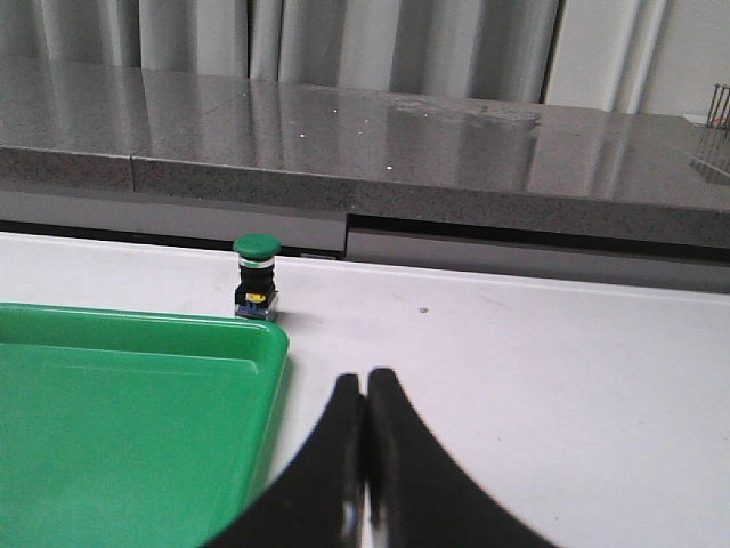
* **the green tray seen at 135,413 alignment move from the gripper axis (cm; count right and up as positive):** -15.9, -16.3
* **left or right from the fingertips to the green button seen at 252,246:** left
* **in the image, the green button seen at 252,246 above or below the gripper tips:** above
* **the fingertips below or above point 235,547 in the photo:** above
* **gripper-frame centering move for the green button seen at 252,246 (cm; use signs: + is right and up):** -9.3, -8.0
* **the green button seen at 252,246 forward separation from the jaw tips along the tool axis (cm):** 34.3
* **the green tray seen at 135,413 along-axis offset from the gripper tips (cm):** 23.0
